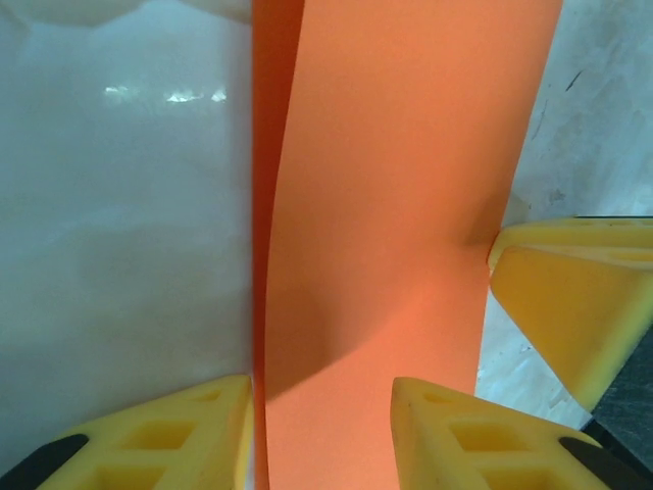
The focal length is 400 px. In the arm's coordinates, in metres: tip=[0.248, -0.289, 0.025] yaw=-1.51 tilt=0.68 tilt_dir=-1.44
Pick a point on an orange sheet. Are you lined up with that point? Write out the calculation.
Orange sheet: pixel (413, 92)
Going straight down, the gripper lands at: (304, 378)
Offset right in the picture ≈ 0.031 m
Offset up in the picture ≈ 0.065 m
Picture right, in the arm's axes = (cos(yaw), sin(yaw)) = (cos(-1.51), sin(-1.51)) = (0.061, -0.998)
Picture up, in the arm's axes = (-sin(yaw), cos(yaw)) = (0.998, 0.061)
Move = offset right * picture right + offset up * picture up = 0.031 * (0.061, -0.998) + 0.065 * (0.998, 0.061) = (0.067, -0.027) m
New position = tip + move = (0.248, -0.289) + (0.067, -0.027) = (0.315, -0.316) m
Distance to move = sqrt(0.067^2 + (-0.027)^2) = 0.072 m
Lined up (within 0.02 m)? 0.072 >= 0.02, so no
